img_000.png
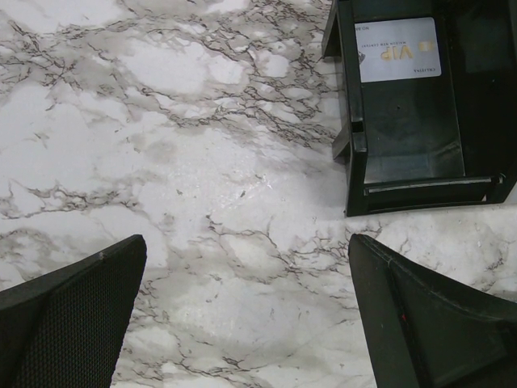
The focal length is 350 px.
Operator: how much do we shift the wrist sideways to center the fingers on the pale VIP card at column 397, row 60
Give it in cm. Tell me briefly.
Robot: 12.5 centimeters to the right, roughly.
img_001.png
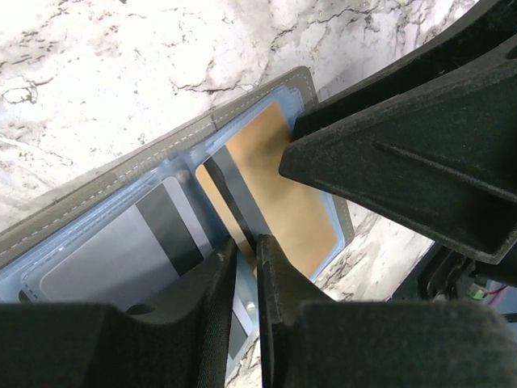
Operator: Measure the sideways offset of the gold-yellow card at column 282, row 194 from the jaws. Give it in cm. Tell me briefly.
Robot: For the gold-yellow card at column 282, row 194: 1.6 centimeters to the right.
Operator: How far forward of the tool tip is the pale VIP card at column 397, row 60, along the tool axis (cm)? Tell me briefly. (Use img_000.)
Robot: Approximately 20.2 centimeters.
